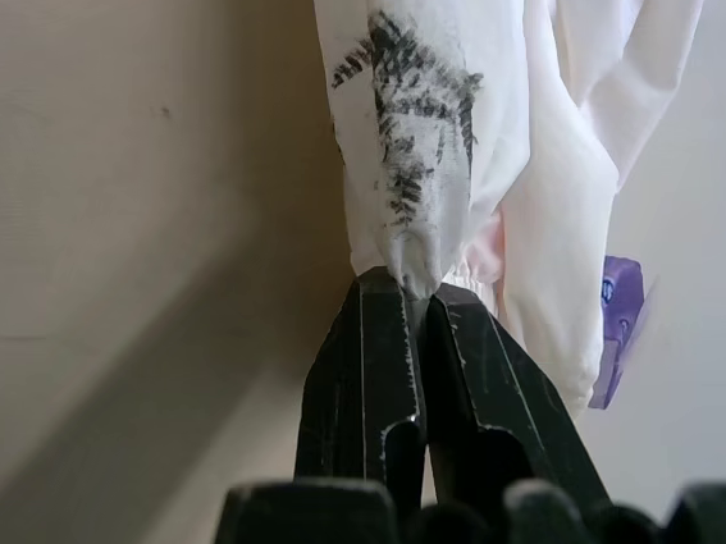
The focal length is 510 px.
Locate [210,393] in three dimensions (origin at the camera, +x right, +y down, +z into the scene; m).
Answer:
(-0.028, 0.022, 0.094)

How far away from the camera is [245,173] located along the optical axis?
89 millimetres

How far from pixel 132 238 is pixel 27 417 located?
0.029 metres

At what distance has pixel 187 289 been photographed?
0.283ft

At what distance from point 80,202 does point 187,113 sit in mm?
21

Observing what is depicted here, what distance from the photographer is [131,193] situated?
0.076m

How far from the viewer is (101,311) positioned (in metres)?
0.076

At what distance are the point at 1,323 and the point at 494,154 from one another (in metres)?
0.088

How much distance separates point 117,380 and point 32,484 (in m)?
0.018

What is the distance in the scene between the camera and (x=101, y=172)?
0.072 metres

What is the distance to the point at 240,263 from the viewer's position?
0.305 feet

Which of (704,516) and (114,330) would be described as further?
(114,330)

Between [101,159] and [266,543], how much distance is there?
0.183 ft

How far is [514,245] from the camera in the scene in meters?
0.147

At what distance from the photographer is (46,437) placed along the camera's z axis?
0.074 m

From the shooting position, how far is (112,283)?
0.251 feet

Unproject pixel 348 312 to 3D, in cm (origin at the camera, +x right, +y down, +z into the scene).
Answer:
(-0.2, 0.6, 7.3)

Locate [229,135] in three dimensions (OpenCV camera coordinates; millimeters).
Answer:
(-22, -23, 85)

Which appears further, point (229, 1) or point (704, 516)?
point (229, 1)
